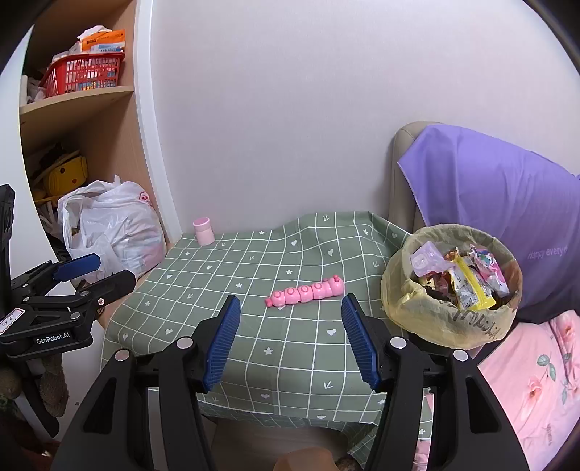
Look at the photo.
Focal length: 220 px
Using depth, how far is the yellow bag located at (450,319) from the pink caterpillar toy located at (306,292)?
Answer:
around 10.0 in
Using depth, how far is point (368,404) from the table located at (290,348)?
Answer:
around 6.2 in
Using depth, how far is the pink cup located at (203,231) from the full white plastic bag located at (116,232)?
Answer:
around 9.9 in
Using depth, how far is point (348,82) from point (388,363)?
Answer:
around 21.1 in
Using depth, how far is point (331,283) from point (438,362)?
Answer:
around 13.7 in
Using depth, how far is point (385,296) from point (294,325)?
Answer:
around 6.3 in
